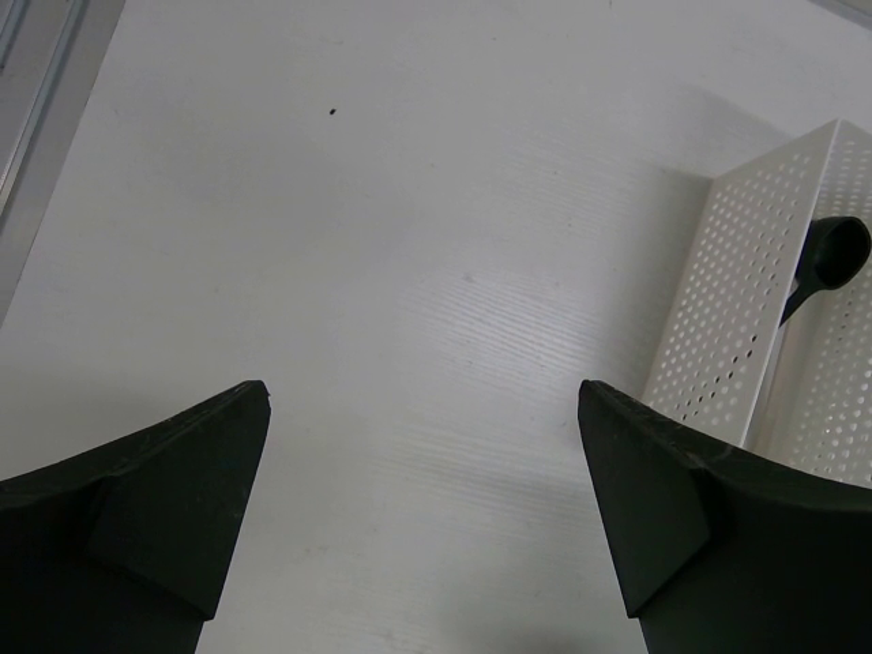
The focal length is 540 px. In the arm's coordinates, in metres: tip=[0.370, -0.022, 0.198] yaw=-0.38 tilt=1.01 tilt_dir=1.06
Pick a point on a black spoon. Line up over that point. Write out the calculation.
Black spoon: pixel (837, 245)
Going straight down, the gripper lands at: (369, 393)
Gap right in the picture ≈ 0.301 m
Gap up in the picture ≈ 0.094 m
Picture right, in the arm's axes = (cos(yaw), sin(yaw)) = (cos(-0.38), sin(-0.38)) = (0.929, -0.371)
Picture up, in the arm's axes = (-sin(yaw), cos(yaw)) = (0.371, 0.929)
Move = gap right × picture right + gap up × picture up = 0.301 × (0.929, -0.371) + 0.094 × (0.371, 0.929) = (0.315, -0.024) m
Target = tip + move = (0.370, -0.022) + (0.315, -0.024) = (0.685, -0.046) m
Length of the move = √(0.315² + (-0.024)²) = 0.316 m
Lined up before moving (within 0.02 m)? 0.316 ≥ 0.02, so no
